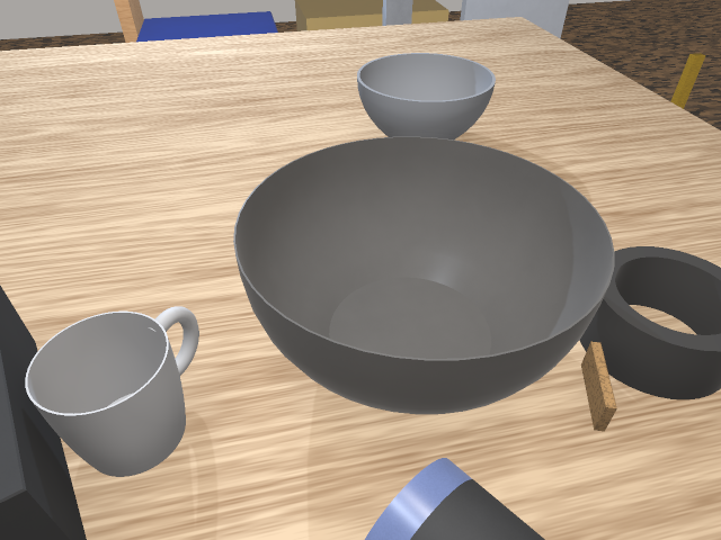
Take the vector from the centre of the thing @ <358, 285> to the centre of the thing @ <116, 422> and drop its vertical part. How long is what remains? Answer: 19 centimeters
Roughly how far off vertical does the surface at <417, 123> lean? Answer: 19 degrees
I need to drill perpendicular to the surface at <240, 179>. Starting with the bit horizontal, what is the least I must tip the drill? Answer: 90 degrees
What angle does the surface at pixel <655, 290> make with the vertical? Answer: 0 degrees
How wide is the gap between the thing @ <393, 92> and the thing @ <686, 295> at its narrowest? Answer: 23 centimeters
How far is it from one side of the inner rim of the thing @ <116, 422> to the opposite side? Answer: 7 centimeters
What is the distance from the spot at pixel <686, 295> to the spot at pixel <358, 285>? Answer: 24 centimeters
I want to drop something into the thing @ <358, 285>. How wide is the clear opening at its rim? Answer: 22 centimeters
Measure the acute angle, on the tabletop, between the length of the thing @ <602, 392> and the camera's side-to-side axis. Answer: 80 degrees
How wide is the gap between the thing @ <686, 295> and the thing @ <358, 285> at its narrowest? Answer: 2 centimeters
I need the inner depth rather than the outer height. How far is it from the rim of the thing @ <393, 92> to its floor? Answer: 7 centimeters
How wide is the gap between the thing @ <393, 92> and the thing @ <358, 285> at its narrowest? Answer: 14 centimeters
